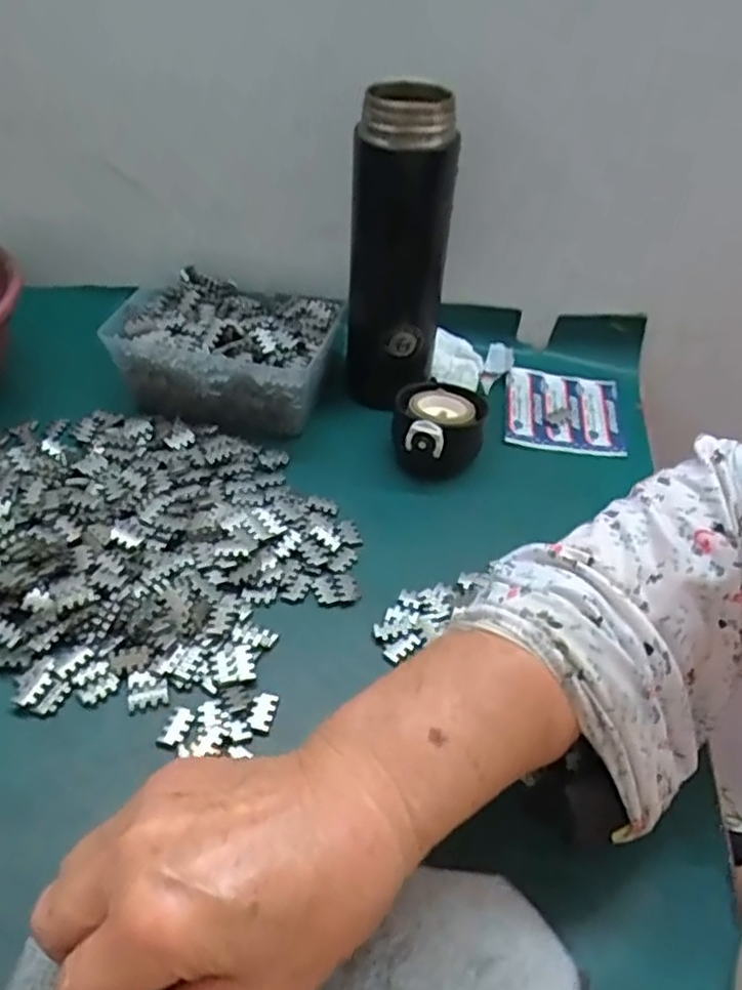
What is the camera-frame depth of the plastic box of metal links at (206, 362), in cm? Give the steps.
Edges: (101, 325), (324, 376)
Physical size across the line of sight ≈ 17.1 cm
Size in the image = √((324 − 101)² + (376 − 325)²) = 229 px
Focal length ≈ 730 px
Depth = focal length × physical size / size in the image = 730 × 17.1 / 229 = 54.5 cm
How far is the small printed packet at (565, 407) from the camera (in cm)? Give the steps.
Edges: (505, 405), (619, 421)
Physical size across the line of sight ≈ 8.6 cm
Size in the image = √((619 − 505)² + (421 − 405)²) = 115 px
Depth = focal length × physical size / size in the image = 730 × 8.6 / 115 = 54.6 cm
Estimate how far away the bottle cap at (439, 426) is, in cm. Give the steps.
Edges: (435, 382), (435, 481)
Physical size across the line of sight ≈ 6.7 cm
Size in the image = 481 − 382 = 99 px
Depth = focal length × physical size / size in the image = 730 × 6.7 / 99 = 49.4 cm
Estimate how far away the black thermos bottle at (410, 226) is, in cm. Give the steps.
Edges: (400, 79), (389, 410)
Physical size across the line of sight ≈ 22.2 cm
Size in the image = √((400 − 389)² + (410 − 79)²) = 331 px
Depth = focal length × physical size / size in the image = 730 × 22.2 / 331 = 49.0 cm
